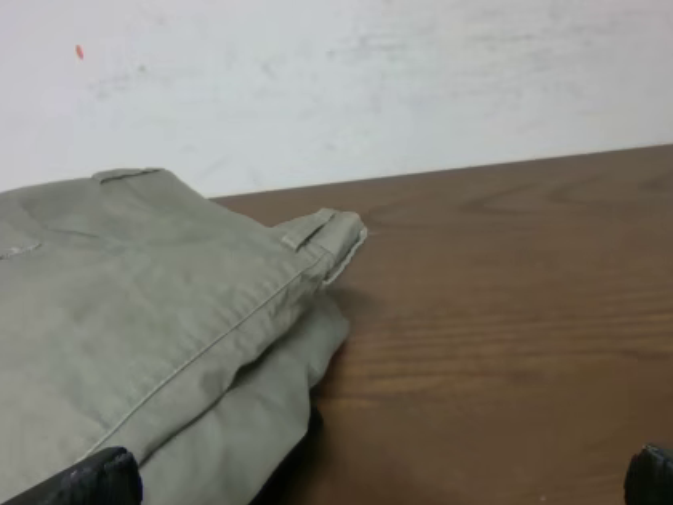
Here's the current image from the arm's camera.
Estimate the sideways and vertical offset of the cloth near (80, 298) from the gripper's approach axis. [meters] left by 0.124 m / down by 0.025 m
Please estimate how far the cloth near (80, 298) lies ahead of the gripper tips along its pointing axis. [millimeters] 118 mm
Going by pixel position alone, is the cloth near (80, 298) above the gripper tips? yes
